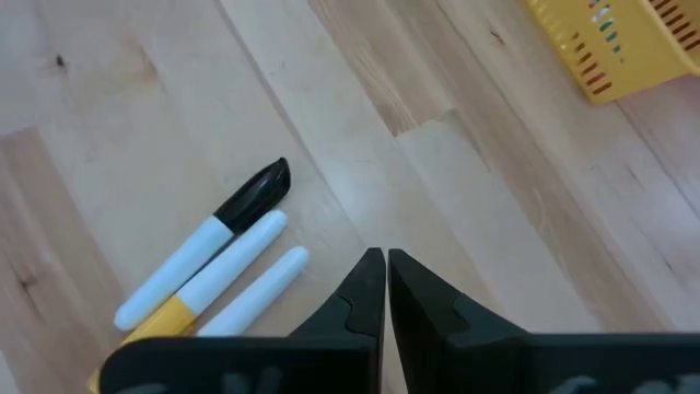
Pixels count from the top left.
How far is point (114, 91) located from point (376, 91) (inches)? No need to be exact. 5 in
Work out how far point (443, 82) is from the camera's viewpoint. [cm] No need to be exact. 20 cm
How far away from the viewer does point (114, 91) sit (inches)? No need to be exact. 6 in
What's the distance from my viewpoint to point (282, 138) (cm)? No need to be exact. 17 cm
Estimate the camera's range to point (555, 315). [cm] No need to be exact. 18 cm
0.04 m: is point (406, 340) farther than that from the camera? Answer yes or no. Yes
